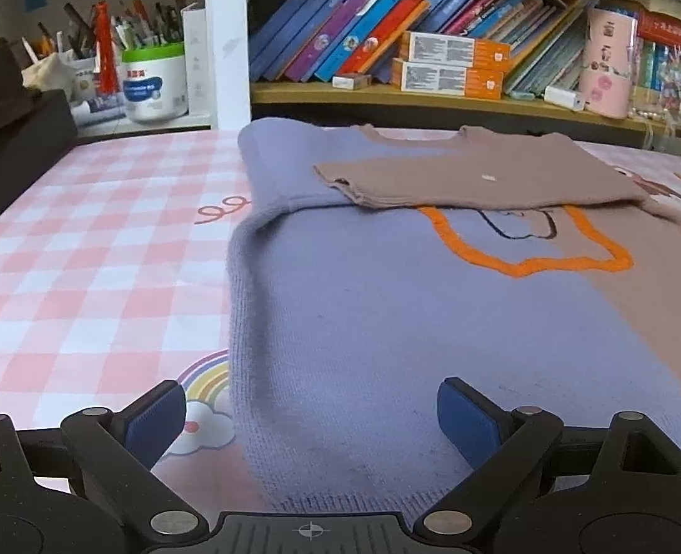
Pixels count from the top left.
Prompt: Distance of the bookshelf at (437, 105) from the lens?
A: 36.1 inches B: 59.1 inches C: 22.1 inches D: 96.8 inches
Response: C

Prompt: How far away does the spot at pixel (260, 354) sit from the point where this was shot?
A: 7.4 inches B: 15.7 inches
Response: A

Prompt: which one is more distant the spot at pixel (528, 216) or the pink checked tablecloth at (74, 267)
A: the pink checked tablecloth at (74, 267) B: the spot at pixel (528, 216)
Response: B

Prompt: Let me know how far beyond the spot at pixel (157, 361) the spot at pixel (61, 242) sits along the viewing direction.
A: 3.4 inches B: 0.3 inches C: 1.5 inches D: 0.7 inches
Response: A

